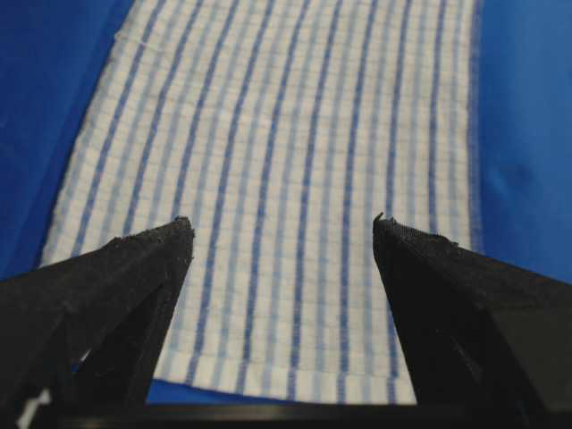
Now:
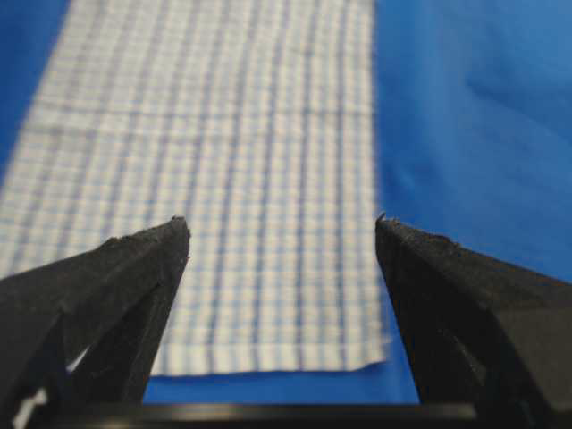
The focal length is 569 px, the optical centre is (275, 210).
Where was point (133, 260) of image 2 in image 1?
on the gripper
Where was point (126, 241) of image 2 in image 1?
on the gripper
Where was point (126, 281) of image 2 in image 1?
on the gripper
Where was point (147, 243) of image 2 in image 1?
on the gripper
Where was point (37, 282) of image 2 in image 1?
on the gripper
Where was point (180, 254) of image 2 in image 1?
on the gripper
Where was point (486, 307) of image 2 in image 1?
on the gripper
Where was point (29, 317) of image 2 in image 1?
on the gripper
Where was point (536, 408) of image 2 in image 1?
on the gripper
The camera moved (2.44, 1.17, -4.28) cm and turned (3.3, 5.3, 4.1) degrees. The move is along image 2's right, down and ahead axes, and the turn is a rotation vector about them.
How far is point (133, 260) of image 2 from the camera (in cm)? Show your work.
Match in image 1: it moves with the camera, so can't triangulate
Depth: about 12.2 cm
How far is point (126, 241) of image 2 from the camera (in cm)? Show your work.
Match in image 1: it moves with the camera, so can't triangulate
Depth: about 13.5 cm
